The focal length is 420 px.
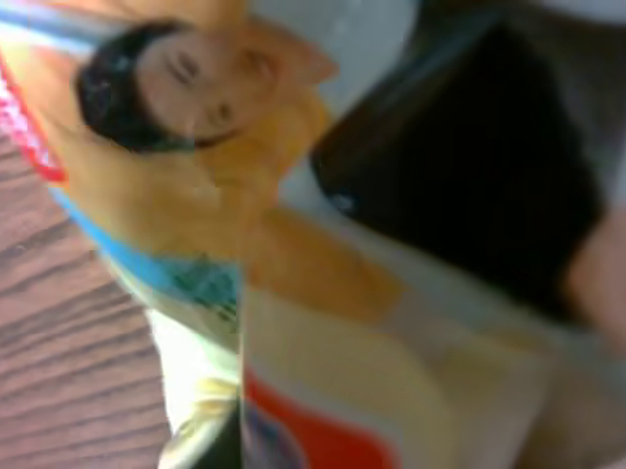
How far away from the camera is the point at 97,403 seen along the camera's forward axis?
0.437 feet

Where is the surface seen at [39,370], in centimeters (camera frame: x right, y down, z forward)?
(-8.7, 4.4, 13.5)

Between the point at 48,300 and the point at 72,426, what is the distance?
44 millimetres

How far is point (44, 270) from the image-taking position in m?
0.12

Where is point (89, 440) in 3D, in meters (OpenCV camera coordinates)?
(-0.073, 0.068, 0.138)

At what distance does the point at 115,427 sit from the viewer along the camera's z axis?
13.4 cm

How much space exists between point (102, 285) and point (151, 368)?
2.8 centimetres

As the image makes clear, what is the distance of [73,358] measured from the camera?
13.1 cm

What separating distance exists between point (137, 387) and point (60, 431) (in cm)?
3.7

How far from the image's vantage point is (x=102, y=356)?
0.421ft

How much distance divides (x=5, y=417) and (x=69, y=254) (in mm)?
69

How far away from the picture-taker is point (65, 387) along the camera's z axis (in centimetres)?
13.4

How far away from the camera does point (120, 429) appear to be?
0.13 m

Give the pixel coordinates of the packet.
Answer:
(294,274)

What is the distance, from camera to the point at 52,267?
124 millimetres
